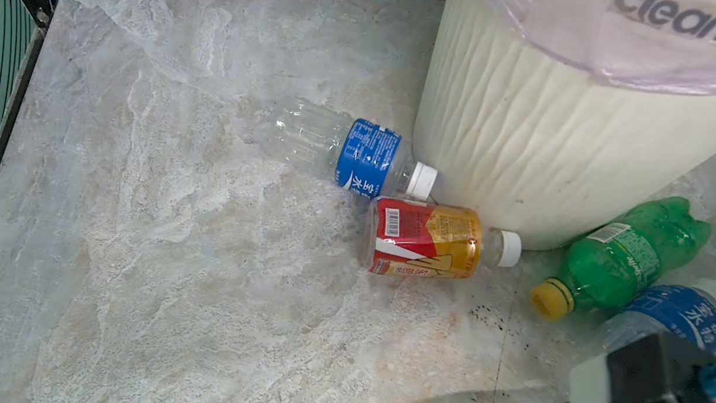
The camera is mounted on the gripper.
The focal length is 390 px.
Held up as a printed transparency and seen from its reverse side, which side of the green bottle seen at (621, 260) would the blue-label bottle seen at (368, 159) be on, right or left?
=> right
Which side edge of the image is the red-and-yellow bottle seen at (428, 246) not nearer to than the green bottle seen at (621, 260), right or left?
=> right
